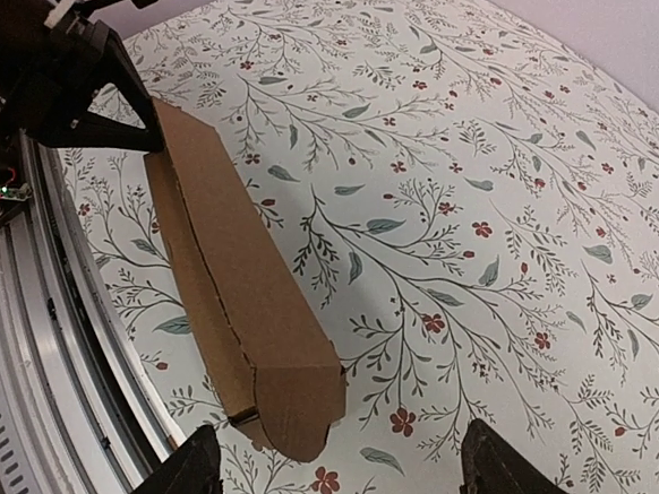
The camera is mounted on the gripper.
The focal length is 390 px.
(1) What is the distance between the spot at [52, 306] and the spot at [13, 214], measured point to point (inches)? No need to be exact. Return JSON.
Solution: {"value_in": 5}
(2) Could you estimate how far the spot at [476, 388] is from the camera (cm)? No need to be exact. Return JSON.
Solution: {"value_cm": 24}
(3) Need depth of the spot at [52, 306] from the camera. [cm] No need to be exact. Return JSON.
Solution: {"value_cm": 27}
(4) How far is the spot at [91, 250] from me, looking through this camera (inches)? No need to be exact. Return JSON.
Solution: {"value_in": 12}
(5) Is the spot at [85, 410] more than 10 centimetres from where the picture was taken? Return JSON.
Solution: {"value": true}
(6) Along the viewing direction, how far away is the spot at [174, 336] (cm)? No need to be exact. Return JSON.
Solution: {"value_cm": 26}
